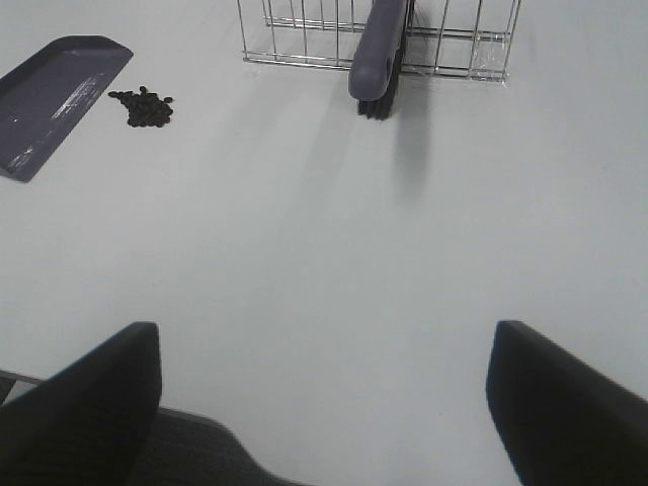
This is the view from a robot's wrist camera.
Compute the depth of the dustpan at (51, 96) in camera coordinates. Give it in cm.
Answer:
Estimated at 55.3 centimeters.
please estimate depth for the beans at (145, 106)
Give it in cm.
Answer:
Maybe 54.2 centimeters.
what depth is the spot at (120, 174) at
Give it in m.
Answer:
Maybe 0.483 meters.
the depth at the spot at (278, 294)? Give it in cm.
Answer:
It's roughly 39.7 centimeters from the lens.
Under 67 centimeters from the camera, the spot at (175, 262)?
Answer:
yes
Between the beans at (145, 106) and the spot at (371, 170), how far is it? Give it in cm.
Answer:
That's roughly 25.4 centimeters.
